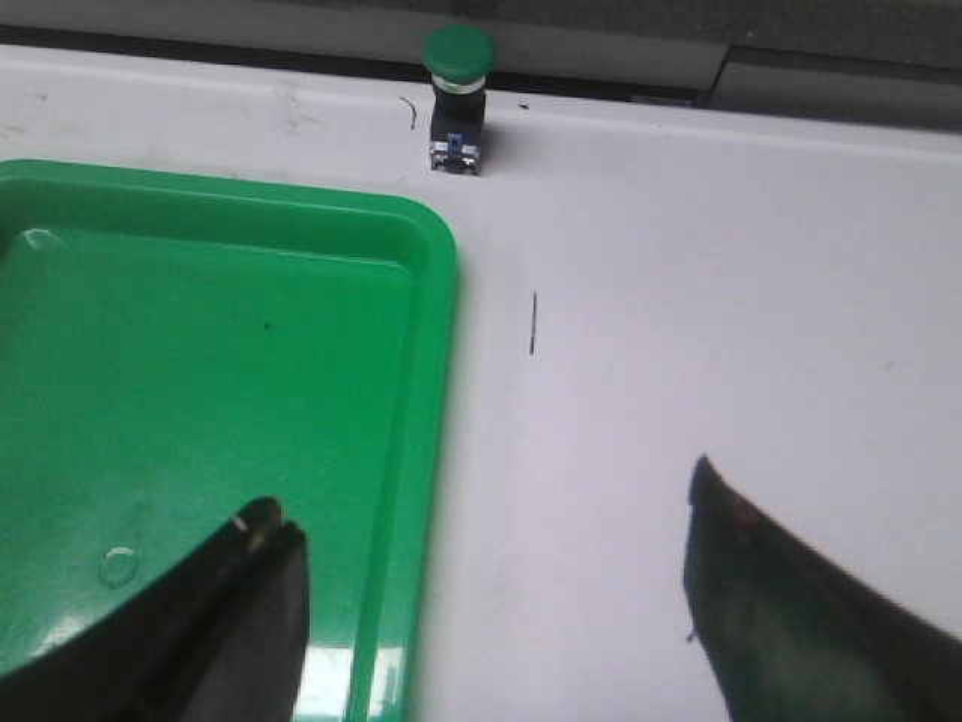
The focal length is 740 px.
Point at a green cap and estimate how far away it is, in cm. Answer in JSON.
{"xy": [459, 51], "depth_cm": 37.9}
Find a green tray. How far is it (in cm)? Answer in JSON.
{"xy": [218, 345], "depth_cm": 37.5}
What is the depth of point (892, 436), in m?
0.37
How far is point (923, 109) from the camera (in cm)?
46.5
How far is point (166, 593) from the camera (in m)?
0.08
